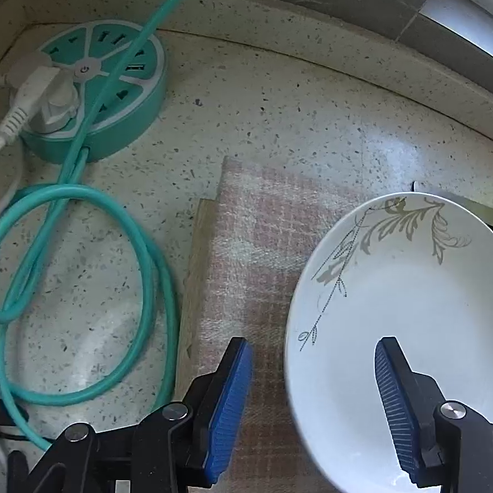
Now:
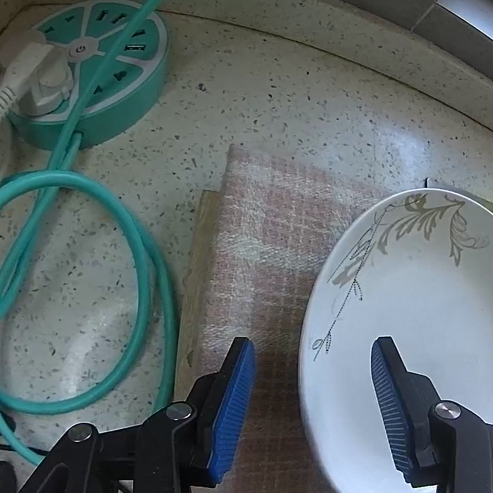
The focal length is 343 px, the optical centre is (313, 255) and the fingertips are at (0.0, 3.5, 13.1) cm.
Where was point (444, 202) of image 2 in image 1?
[424, 204]
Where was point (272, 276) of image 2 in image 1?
[263, 275]
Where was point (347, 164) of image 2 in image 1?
[335, 171]
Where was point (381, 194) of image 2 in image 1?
[365, 198]
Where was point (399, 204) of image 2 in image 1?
[378, 207]
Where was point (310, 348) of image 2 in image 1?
[296, 340]
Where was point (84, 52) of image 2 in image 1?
[88, 72]
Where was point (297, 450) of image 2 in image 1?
[288, 436]
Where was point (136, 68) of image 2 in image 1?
[137, 87]
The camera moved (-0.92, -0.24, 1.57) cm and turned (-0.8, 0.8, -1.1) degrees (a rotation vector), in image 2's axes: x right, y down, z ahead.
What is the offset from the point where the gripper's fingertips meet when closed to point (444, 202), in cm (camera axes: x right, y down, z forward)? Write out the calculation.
In image 1: (424, 204)
Lens distortion: too large to triangulate
Depth ≈ 17.9 cm
Right of the camera ≈ 7.3 cm
Down from the camera ≈ -2.9 cm
From the fingertips = (right, down, depth) − fingertips = (7.3, -2.9, 17.9) − (0.0, 3.5, 13.1) = (7.3, -6.4, 4.8) cm
Would the fingertips close on that exact spot? no
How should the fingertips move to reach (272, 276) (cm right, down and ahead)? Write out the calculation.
In image 1: (263, 275)
Lens distortion: small
Without the rotation = (263, 275) rotated by (0.8, -0.8, 1.1) degrees = (258, 269)
Shift in x = 258 − 272 = -14 px
Pixels from centre = 258 − 313 = -55 px
Depth = (focal length × move right − pixels from centre × move ahead) ÷ shift = (343 × (-0.92) − (-55) × 1.57) ÷ (-14) = (-315.56 − (-86.35)) ÷ (-14) = -229.21 ÷ (-14) = 16.4 cm
Right of the camera = (x − centre x) × depth ÷ focal length = (272 − 313) × 16.4 ÷ 343 = -2.0 cm
Down from the camera = (y − centre y) × depth ÷ focal length = (276 − 255) × 16.4 ÷ 343 = 1.0 cm
From the fingertips = (right, down, depth) − fingertips = (-2.0, 1.0, 16.4) − (0.0, 3.5, 13.1) = (-2.0, -2.5, 3.3) cm
Would the fingertips close on that exact spot? no
